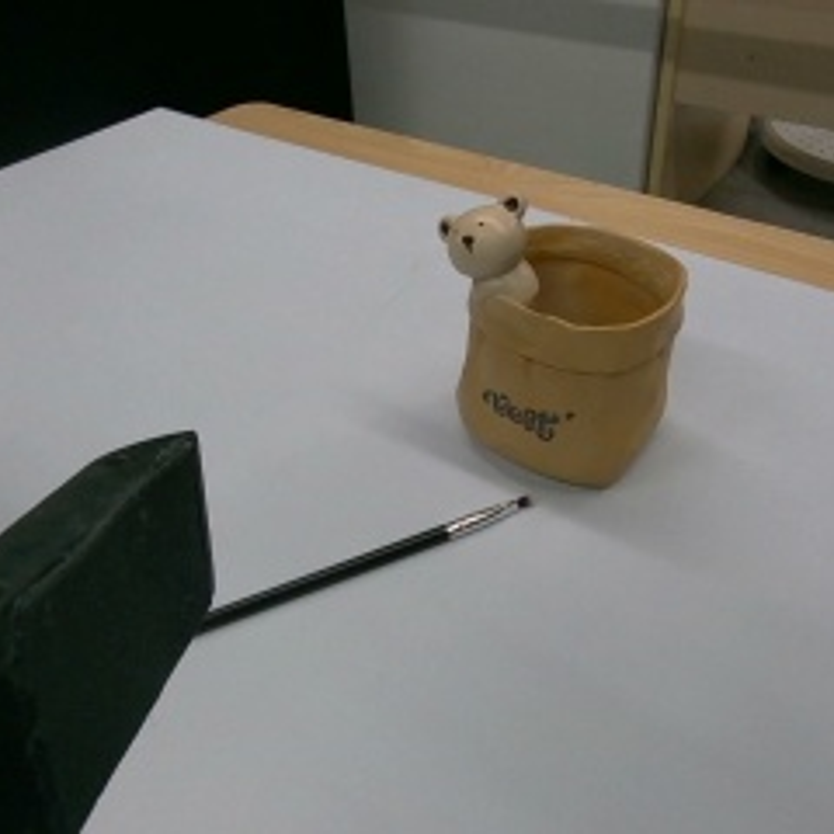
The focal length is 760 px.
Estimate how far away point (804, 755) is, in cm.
21.5
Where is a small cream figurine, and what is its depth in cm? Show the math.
Pixel: (484, 234)
Edge pixels: (482, 206), (494, 293)
Span in pixels = sqrt((494 - 482)^2 + (293 - 206)^2) = 88 px
True span: about 2.9 cm
Depth = focal length * true span / span in pixels = 760 * 2.9 / 88 = 25.0 cm
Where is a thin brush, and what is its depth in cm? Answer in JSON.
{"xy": [450, 529], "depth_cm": 28.0}
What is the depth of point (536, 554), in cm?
27.3
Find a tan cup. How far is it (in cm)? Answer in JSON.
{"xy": [561, 387], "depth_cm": 26.5}
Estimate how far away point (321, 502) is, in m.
0.296
